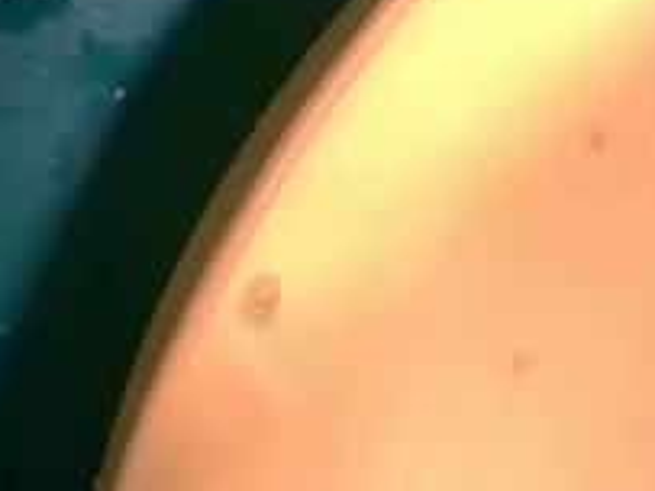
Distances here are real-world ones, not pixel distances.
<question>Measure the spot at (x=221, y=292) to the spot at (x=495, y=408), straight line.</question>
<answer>3 centimeters</answer>
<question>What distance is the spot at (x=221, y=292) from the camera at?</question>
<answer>I'd estimate 9 centimeters.</answer>
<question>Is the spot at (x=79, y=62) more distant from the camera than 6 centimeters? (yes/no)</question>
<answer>yes</answer>
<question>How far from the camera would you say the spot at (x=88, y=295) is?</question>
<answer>I'd say 9 centimeters.</answer>
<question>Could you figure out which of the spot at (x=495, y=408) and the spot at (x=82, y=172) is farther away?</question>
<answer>The farther one is the spot at (x=495, y=408).</answer>
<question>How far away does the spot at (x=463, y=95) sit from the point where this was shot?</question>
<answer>Approximately 10 centimeters.</answer>
